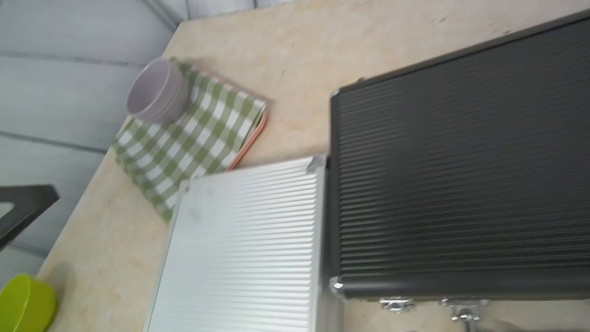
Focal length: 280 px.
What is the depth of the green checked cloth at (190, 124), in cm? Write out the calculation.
Real size ~ 21.7 cm
Edges: (142, 194), (221, 82)
Size in the image = sqrt((221 - 142)**2 + (194 - 82)**2) = 137 px
Distance = focal length * real size / size in the image = 280 * 21.7 / 137 = 44.4 cm
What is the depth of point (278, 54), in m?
0.470
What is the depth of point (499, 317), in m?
0.221
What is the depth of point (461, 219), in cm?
19.8
